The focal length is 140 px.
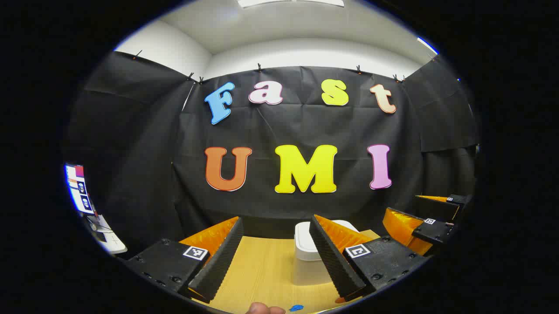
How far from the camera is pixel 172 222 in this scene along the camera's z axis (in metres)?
0.608

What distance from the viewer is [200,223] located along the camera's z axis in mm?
688

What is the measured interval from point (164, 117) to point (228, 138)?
525mm

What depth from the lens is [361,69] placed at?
79.7cm

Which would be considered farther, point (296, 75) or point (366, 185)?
point (296, 75)

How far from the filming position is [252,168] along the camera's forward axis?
748 millimetres

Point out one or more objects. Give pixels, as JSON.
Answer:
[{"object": "bin", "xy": [303, 247]}, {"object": "screen", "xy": [81, 187]}]

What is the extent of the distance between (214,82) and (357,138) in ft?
3.848

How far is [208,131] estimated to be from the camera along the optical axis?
0.818m

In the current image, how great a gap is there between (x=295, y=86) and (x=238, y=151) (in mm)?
634

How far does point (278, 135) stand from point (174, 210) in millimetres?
855

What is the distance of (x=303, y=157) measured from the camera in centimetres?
74.3

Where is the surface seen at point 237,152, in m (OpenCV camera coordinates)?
(-0.228, -0.046, 0.768)

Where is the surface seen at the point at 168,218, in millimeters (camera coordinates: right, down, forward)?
(-674, 409, 589)

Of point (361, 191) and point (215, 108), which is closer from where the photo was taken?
point (361, 191)

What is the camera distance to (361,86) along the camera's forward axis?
0.794m

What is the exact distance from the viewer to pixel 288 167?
730 mm

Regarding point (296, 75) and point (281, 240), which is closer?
point (281, 240)
